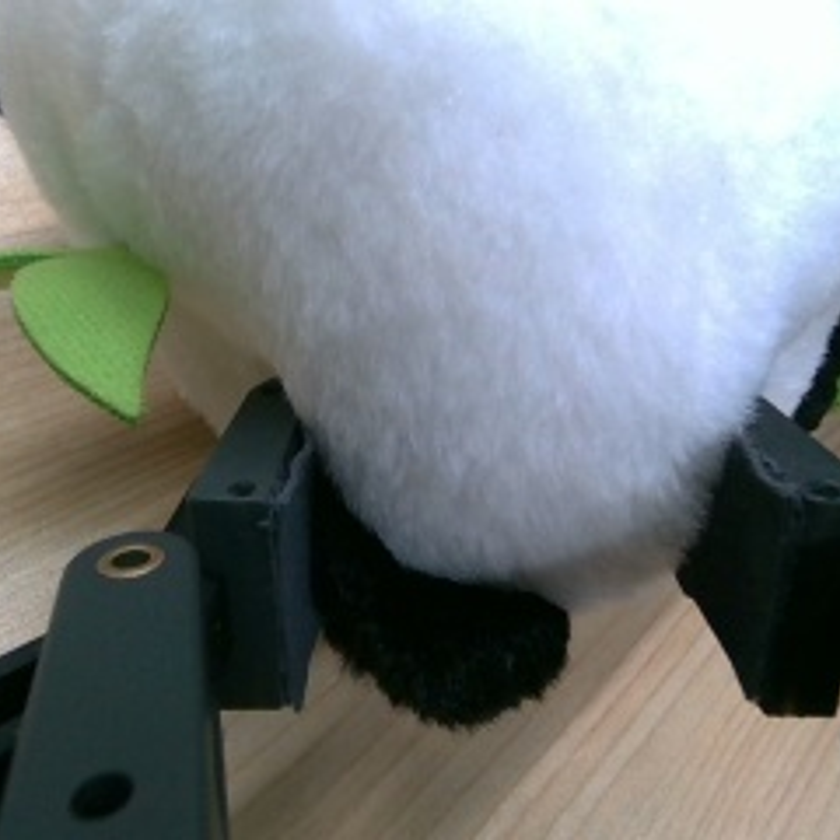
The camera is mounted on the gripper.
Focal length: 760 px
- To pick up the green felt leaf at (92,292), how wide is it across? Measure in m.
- I'd say 0.016 m.
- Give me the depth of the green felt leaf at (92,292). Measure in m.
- Estimated at 0.090 m.
